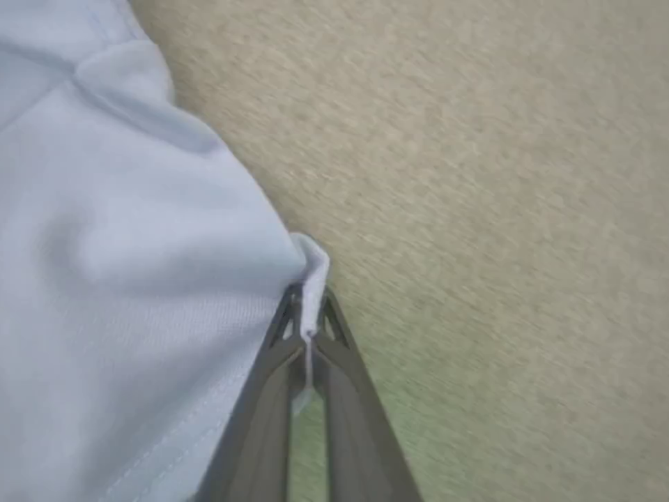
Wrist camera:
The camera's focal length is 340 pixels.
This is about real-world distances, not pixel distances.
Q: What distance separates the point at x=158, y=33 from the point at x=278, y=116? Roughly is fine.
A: about 2 inches
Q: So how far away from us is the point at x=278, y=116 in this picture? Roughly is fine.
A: about 4 inches
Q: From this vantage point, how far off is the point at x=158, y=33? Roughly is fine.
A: about 4 inches
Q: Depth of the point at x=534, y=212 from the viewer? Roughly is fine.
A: about 5 inches
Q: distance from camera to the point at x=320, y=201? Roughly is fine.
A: about 4 inches
